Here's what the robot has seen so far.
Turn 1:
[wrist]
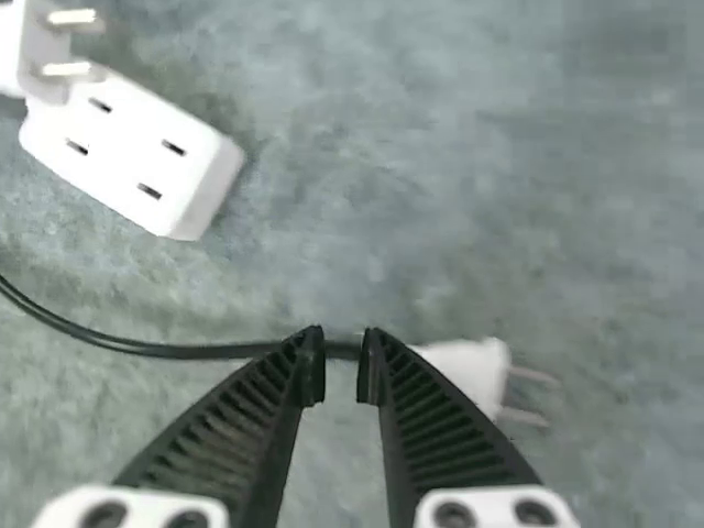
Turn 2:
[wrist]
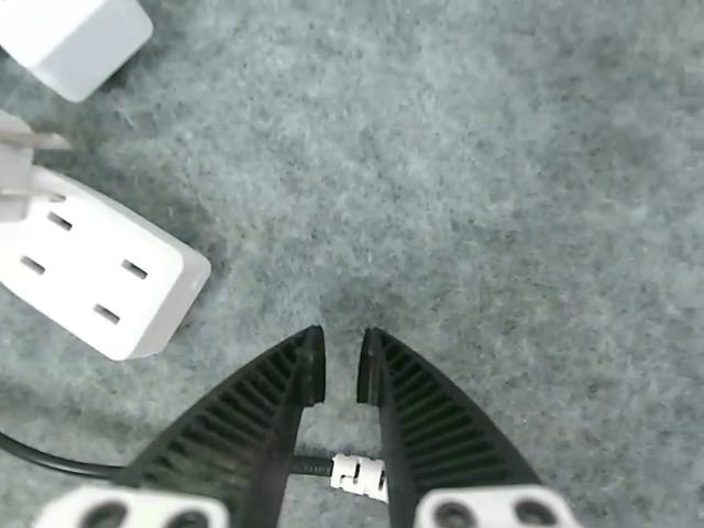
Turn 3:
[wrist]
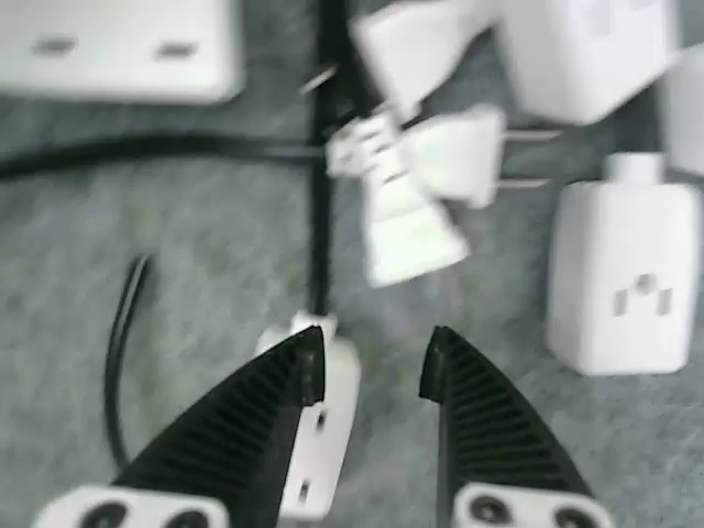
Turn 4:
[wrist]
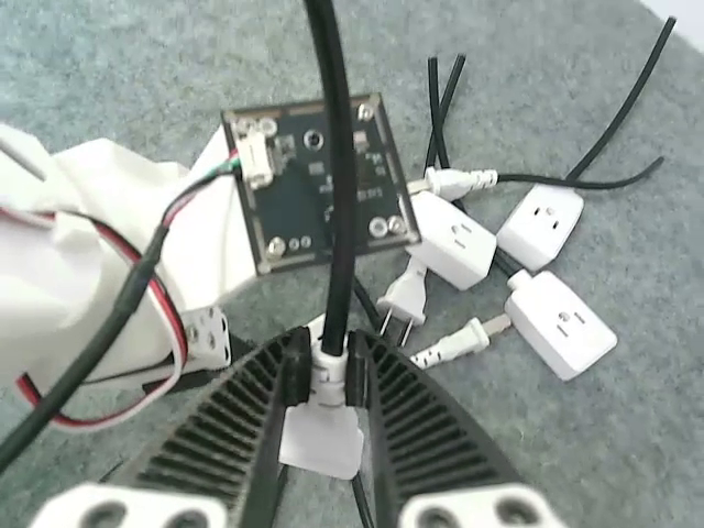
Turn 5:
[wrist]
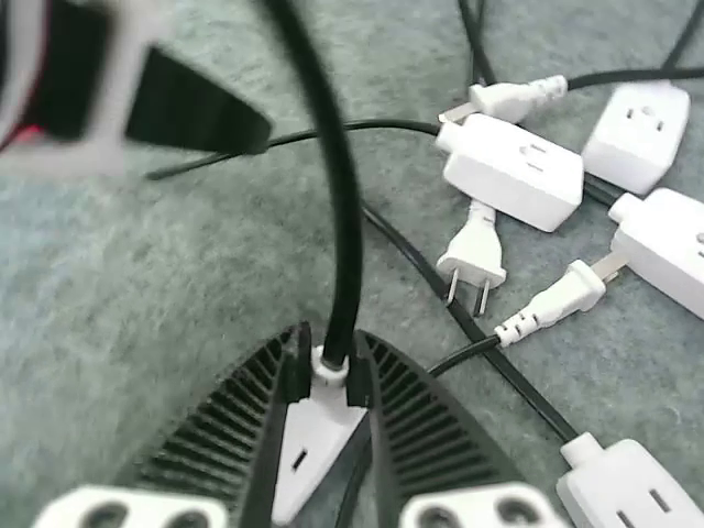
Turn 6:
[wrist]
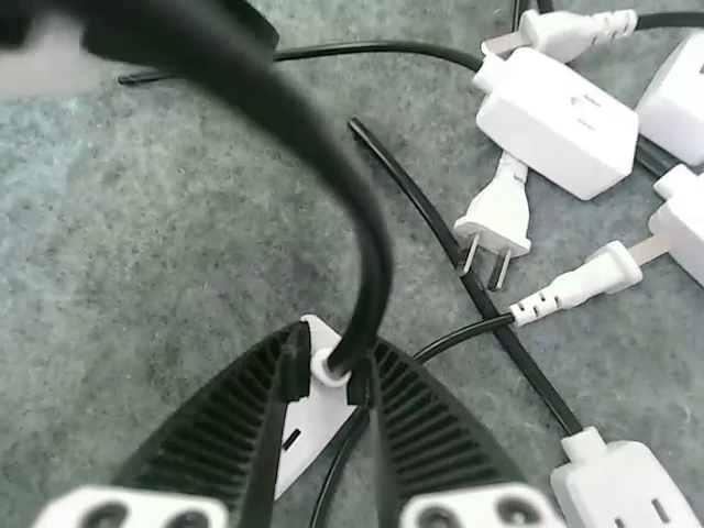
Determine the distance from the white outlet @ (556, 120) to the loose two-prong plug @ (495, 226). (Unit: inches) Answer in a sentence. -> I'd say 1.4in.
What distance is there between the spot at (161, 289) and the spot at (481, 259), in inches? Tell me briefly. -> approx 4.3in
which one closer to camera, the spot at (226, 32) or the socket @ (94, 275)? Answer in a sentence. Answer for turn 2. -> It's the socket @ (94, 275).
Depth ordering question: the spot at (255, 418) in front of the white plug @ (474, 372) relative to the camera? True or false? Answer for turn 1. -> True.
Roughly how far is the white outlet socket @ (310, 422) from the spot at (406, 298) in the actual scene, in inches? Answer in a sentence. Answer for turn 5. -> I'd say 2.5in.
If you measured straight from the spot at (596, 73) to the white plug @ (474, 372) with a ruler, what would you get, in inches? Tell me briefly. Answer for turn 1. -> Straight line: 3.8in.
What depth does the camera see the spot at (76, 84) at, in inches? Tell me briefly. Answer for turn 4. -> Approximately 10.9in.
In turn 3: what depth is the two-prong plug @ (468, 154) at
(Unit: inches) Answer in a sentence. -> The camera is 4.8in from the two-prong plug @ (468, 154).
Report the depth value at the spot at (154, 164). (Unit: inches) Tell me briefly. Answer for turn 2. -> Roughly 5.4in from the viewpoint.
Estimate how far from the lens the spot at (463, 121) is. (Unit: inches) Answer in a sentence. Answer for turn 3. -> I'd estimate 4.7in.
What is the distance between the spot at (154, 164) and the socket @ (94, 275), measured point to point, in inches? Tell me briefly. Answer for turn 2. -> roughly 1.5in
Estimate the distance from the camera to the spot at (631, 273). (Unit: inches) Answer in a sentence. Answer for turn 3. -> It's 5.0in away.
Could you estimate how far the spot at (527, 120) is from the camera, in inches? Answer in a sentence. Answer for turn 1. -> I'd say 5.8in.
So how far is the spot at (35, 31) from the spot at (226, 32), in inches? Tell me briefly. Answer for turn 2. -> Close to 1.9in.
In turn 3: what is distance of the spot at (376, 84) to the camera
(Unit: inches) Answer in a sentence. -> The depth is 4.6in.
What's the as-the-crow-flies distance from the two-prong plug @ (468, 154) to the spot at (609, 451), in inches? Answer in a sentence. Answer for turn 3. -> My estimate is 5.1in.
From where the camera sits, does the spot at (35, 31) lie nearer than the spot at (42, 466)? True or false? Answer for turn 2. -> True.
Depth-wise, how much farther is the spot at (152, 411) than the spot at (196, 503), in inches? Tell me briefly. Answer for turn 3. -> 3.0in more distance.
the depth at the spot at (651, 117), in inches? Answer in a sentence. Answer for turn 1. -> The camera is 5.9in from the spot at (651, 117).
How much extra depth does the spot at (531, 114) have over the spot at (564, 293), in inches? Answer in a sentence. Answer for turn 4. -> My estimate is 2.3in.
